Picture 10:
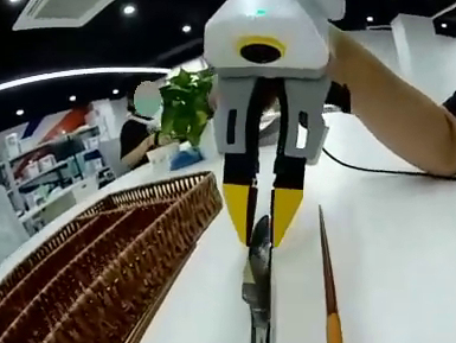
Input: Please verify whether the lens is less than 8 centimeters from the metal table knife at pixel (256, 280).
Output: Nope.
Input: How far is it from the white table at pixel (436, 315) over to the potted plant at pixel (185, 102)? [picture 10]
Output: 73.3 centimeters.
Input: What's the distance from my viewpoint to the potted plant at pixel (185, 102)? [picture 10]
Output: 71.7 centimeters.
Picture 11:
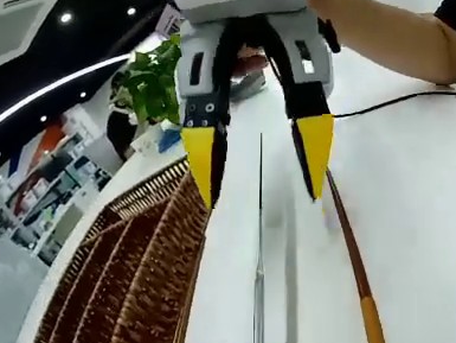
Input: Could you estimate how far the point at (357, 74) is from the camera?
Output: 44.7 centimeters.
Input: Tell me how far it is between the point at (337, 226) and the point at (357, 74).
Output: 41.8 centimeters.
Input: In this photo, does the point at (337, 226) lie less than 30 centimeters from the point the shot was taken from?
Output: Yep.
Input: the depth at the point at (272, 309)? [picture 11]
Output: 14.0 centimeters.
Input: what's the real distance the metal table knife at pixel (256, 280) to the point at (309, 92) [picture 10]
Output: 13.5 centimeters.
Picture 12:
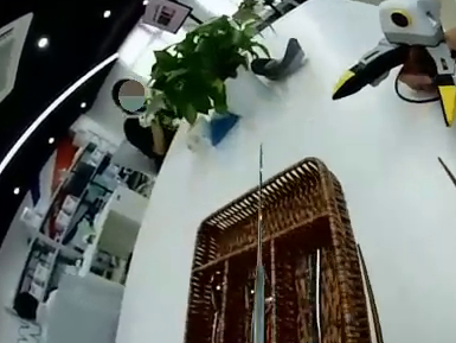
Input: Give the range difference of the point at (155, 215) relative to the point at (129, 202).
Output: -186.7 centimeters.
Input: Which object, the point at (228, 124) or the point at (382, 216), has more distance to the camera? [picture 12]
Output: The point at (228, 124).
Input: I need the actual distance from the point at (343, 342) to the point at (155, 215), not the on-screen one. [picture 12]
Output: 81.7 centimeters.
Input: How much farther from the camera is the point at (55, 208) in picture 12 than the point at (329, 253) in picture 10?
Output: 328.9 centimeters.
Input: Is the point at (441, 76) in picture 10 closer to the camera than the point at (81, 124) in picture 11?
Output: Yep.
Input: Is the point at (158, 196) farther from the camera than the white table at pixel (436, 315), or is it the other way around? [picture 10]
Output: The point at (158, 196).
